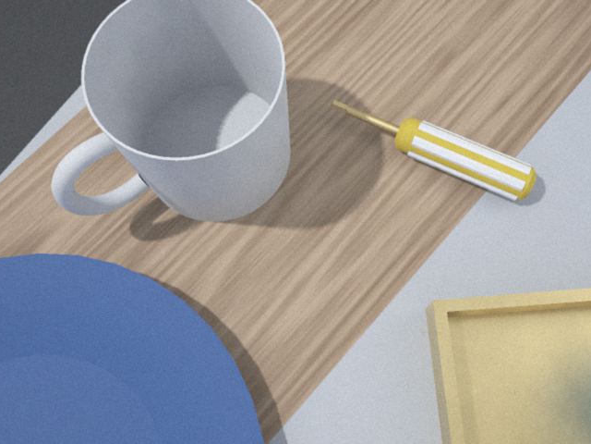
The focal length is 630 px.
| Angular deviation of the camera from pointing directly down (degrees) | 18 |
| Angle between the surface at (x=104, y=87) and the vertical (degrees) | 1 |
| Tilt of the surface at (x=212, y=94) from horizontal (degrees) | 0 |
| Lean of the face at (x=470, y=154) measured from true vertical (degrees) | 83 |
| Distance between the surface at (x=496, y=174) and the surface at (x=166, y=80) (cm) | 19.1 |
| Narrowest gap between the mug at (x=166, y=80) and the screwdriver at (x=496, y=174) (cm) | 2.8 |
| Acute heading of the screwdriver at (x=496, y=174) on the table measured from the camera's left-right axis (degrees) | 26 |
